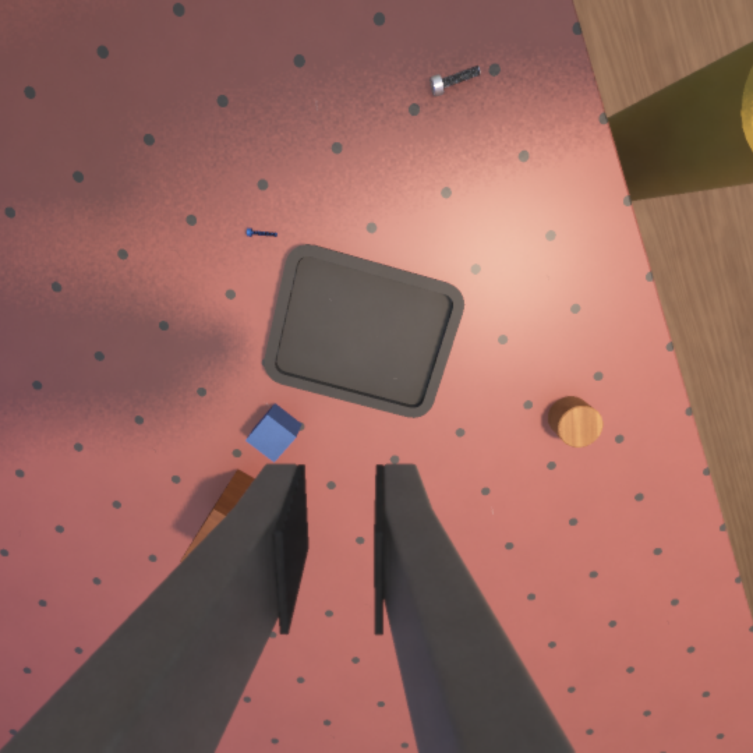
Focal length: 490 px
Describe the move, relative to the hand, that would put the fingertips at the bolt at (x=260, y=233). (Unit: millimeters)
left by 72; up by 65; forward by 231
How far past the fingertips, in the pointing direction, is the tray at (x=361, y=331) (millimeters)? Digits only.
232
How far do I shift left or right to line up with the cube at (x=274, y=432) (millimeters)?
left by 65
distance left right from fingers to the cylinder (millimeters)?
right by 145
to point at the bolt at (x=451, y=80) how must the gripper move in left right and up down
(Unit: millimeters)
right by 51; up by 155
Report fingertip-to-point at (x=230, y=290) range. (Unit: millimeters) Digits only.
254
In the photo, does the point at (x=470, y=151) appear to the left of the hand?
No
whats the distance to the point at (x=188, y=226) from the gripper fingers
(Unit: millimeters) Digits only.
273
